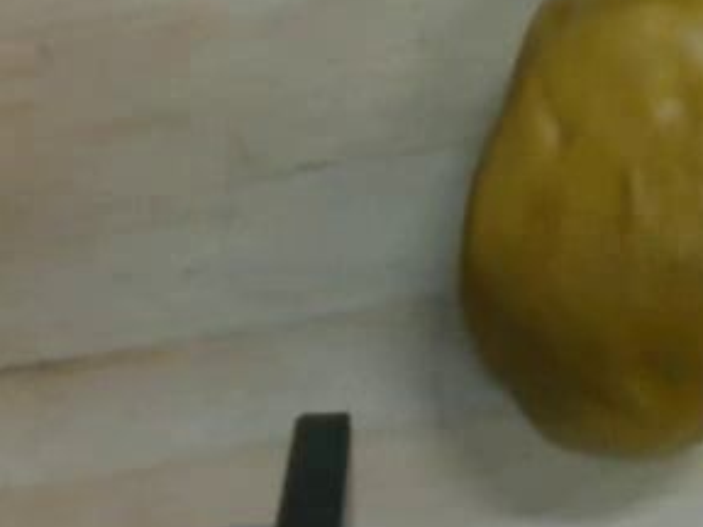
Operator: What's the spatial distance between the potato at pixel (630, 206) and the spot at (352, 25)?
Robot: 9.1 centimeters.
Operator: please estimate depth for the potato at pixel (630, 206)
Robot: 25.3 centimeters.
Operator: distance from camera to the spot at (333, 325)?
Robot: 31.1 centimeters.
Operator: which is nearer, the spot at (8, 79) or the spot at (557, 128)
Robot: The spot at (557, 128).
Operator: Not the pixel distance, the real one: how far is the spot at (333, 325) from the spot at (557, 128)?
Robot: 7.6 centimeters.
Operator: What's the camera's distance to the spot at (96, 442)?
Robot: 31.7 centimeters.
